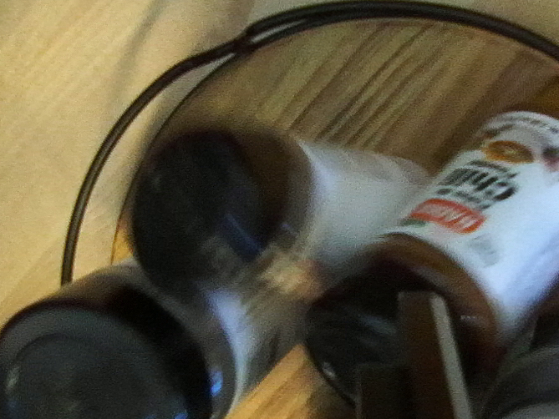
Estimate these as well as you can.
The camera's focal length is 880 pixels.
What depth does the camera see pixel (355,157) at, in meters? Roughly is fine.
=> The depth of pixel (355,157) is 0.26 meters.
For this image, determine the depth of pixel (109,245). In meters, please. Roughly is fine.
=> The camera sees pixel (109,245) at a depth of 0.38 meters.
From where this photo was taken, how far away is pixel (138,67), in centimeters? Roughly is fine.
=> In this image, the depth of pixel (138,67) is roughly 36 centimeters.
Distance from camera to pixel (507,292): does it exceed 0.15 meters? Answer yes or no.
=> yes
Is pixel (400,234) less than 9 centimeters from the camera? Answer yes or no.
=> no
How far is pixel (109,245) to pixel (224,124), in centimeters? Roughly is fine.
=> Measured point to point, pixel (109,245) and pixel (224,124) are 9 centimeters apart.
